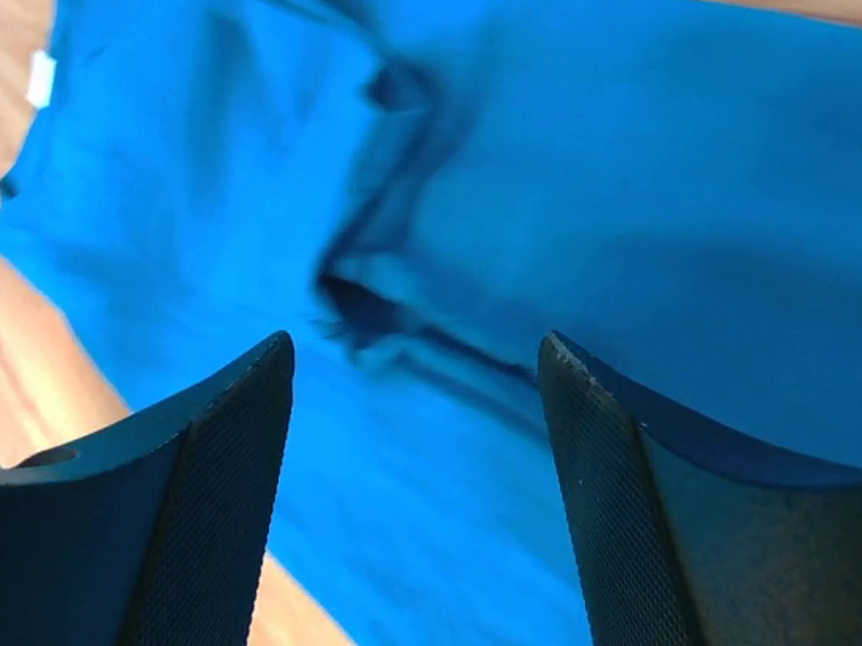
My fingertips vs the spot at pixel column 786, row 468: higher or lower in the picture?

In the picture, the fingertips appear higher than the spot at pixel column 786, row 468.

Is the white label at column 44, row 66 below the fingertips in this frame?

No.

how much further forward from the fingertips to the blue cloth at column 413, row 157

About 0.057 metres, forward only.

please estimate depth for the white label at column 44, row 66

Roughly 0.317 metres.

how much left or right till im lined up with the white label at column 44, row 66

About 0.199 metres left, I think.

